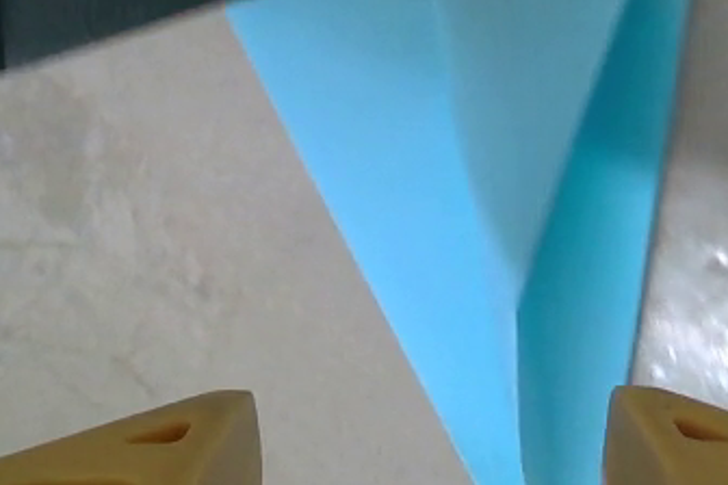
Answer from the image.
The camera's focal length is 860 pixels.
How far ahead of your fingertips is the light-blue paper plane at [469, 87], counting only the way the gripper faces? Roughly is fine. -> 6 cm.
